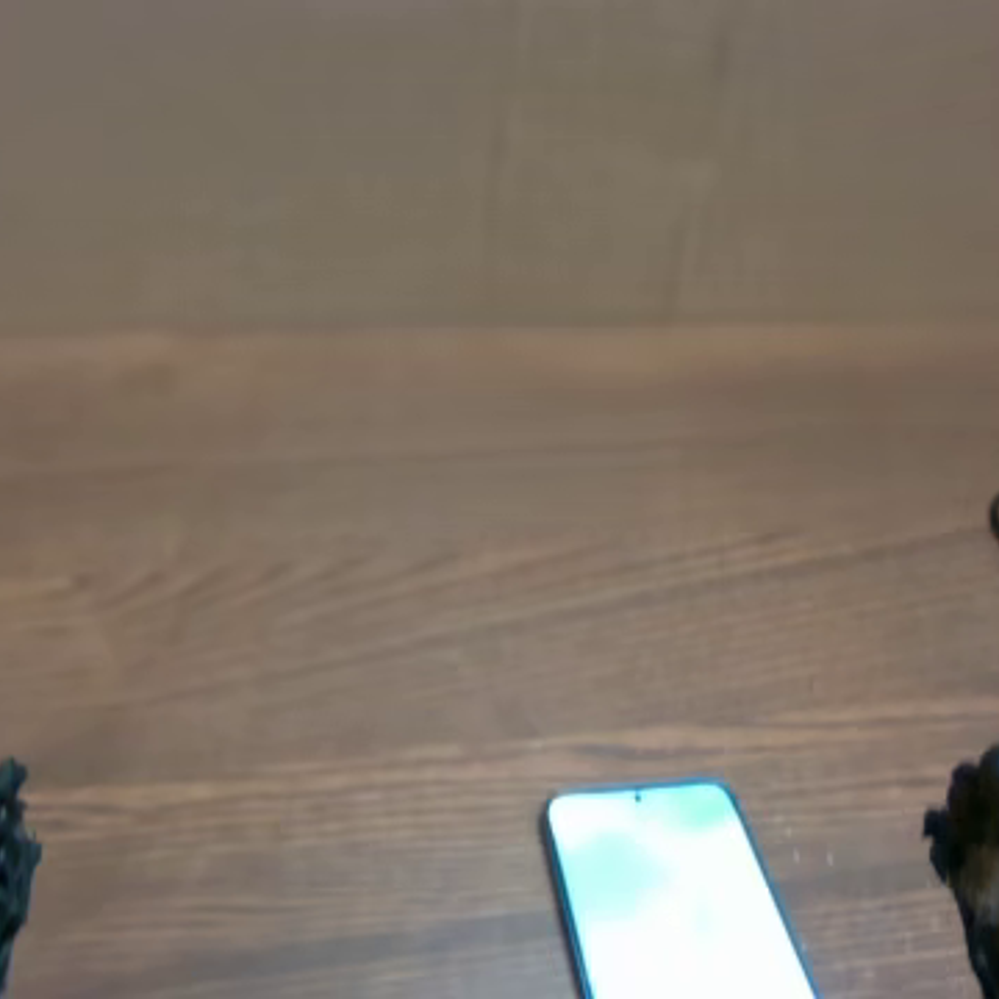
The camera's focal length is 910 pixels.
- Please say whether the phone lies to the right of the robot's hand. Return a boolean.
- True
- From the gripper's perspective, how far above or below its aim is the phone? Round it. Don't use digits.
- Eight inches down
